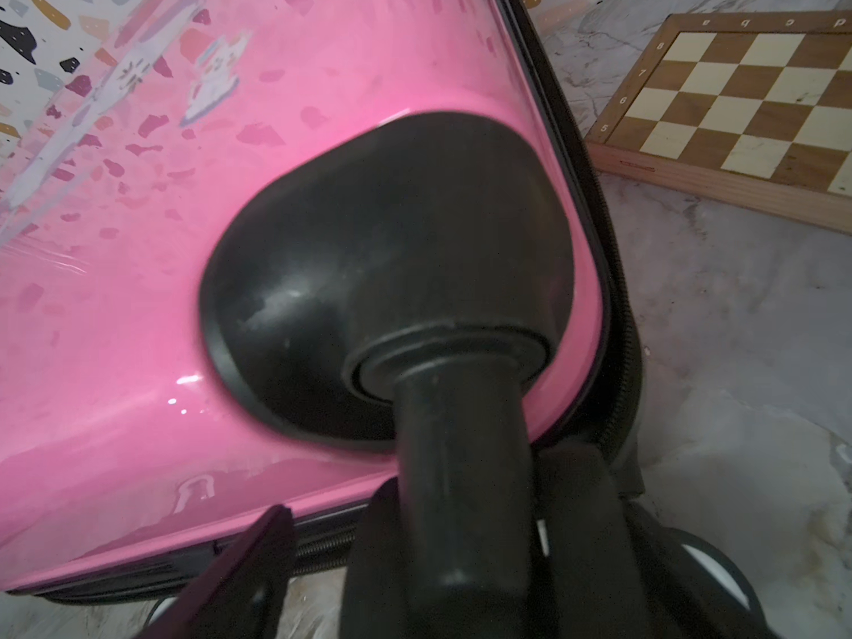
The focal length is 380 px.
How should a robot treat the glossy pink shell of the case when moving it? Lift or roll it gently and avoid dragging hard edges across the shiny surface, which could scratch.
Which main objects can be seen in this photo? Pink suitcase, checkered board, black gripper parts
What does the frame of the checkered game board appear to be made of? It appears to be made of wood.
Could you tell me how far to the left or right the wooden chessboard at (774, 103) is from the fingers (cm)? 18.6 centimetres right
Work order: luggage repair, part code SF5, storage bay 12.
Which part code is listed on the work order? SF5
